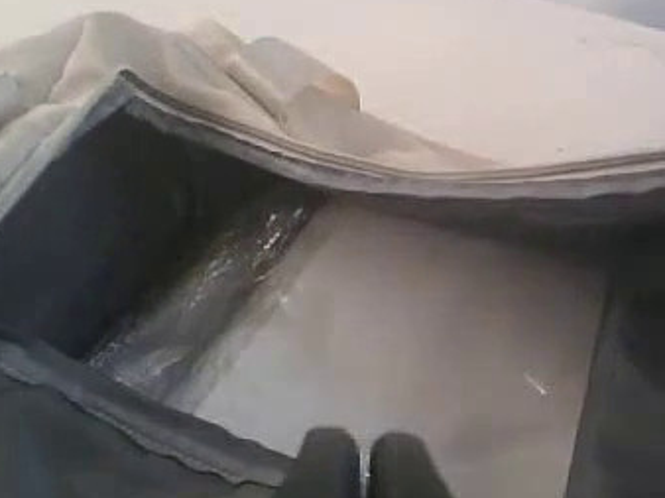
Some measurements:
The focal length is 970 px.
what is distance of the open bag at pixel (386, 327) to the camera Around 47.1 centimeters.
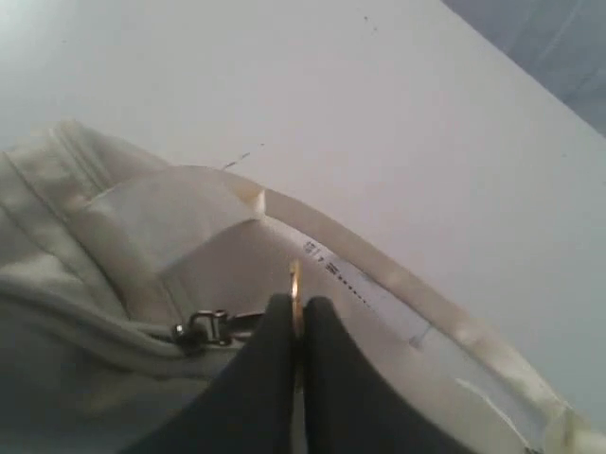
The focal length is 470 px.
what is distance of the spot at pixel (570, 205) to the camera Around 34.3 centimeters.
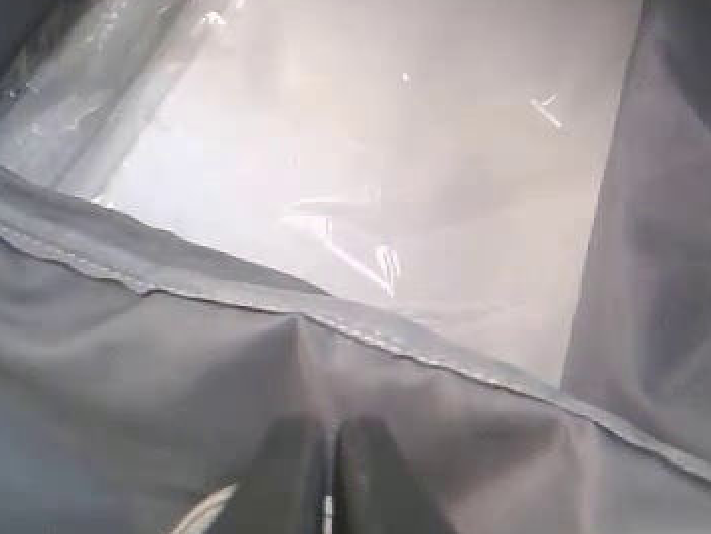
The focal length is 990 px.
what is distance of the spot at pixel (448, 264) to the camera Around 33.2 centimeters.
